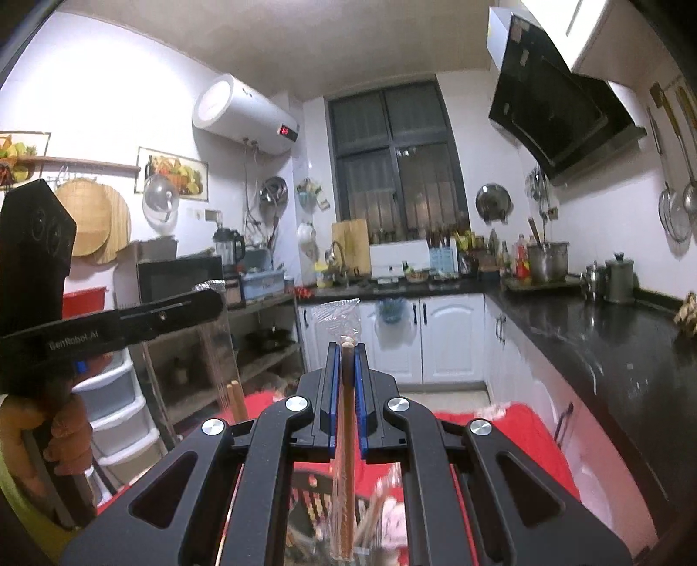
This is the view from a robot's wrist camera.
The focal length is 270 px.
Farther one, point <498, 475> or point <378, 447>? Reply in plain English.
Farther: point <378, 447>

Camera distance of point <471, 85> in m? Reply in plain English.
Roughly 1.72 m from the viewpoint.

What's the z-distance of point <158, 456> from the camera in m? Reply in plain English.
About 0.76 m from the camera.

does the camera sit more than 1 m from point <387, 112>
yes

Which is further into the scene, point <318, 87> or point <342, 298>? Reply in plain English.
My answer is point <318, 87>.

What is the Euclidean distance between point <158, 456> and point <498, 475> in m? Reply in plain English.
1.31 m or so.

